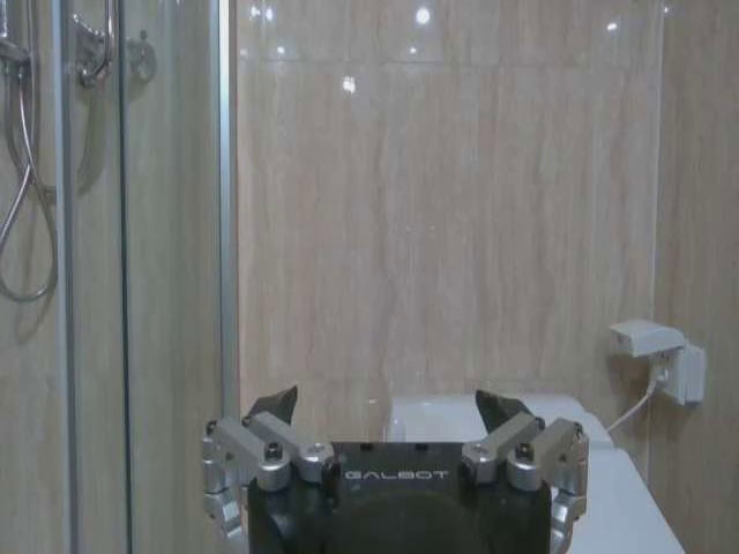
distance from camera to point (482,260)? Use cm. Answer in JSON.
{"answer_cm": 93.6}

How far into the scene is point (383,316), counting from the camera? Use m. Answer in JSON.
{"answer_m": 0.927}

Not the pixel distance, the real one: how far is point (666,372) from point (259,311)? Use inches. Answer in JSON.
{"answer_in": 37.9}

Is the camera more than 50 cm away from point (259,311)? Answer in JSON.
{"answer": true}

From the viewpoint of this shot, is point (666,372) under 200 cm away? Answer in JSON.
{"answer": true}

